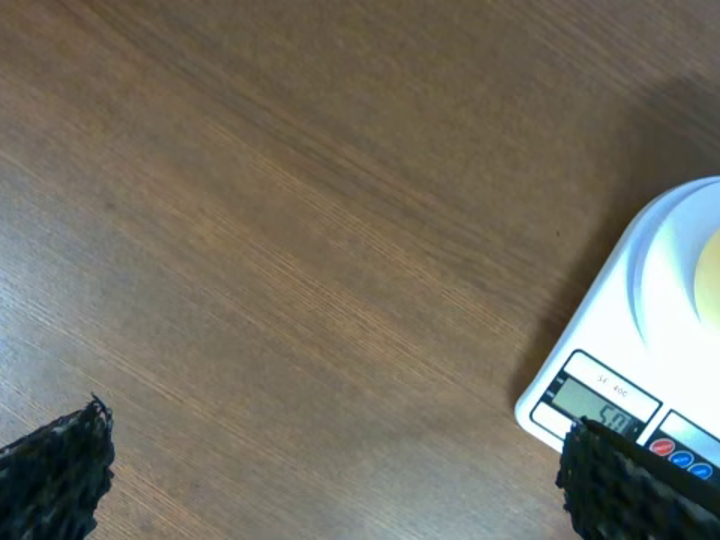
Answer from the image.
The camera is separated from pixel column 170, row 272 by 31 centimeters.
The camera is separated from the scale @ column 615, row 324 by 31 centimeters.
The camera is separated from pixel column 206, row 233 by 31 centimeters.
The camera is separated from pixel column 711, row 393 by 31 centimeters.
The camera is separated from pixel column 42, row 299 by 30 centimeters.
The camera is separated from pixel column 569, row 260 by 34 centimeters.
